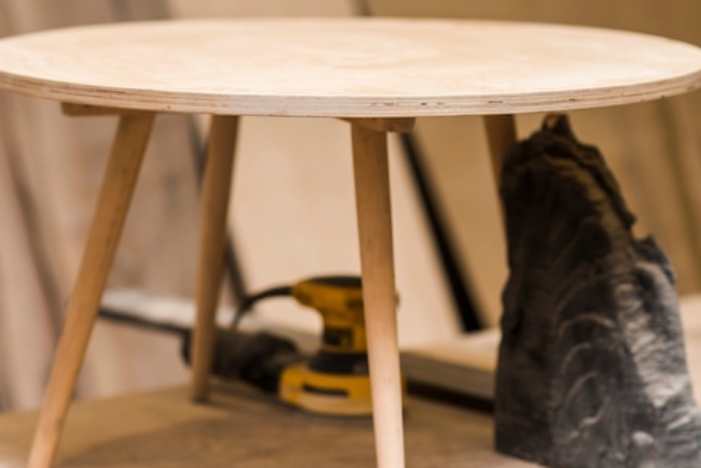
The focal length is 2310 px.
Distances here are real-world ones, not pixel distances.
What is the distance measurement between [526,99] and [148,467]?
0.90m

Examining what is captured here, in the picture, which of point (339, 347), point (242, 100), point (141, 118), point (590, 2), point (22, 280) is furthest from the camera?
point (590, 2)

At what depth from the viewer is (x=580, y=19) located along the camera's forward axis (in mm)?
5748

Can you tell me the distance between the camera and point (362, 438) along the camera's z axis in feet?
10.4

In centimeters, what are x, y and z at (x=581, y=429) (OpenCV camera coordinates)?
(29, 25, 293)

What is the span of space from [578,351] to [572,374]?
0.03m

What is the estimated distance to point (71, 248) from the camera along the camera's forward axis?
4765 millimetres

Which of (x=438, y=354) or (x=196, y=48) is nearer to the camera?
(x=196, y=48)

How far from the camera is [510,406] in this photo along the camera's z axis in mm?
3014

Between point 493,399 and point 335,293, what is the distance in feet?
1.04

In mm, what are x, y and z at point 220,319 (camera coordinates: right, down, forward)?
(-228, 150, 4056)

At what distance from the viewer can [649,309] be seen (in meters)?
2.87

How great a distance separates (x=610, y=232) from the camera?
2.86m

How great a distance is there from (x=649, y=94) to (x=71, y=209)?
252 cm

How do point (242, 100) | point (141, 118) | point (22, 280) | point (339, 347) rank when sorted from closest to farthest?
point (242, 100), point (141, 118), point (339, 347), point (22, 280)

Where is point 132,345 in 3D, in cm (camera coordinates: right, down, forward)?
(-47, 24, 499)

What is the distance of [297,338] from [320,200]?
1.30 metres

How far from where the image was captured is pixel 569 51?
9.38 feet

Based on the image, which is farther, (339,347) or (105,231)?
(339,347)

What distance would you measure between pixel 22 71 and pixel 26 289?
2.29 metres

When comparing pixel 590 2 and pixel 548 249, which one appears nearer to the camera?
pixel 548 249

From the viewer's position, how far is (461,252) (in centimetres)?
543

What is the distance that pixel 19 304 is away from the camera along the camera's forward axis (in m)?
4.78
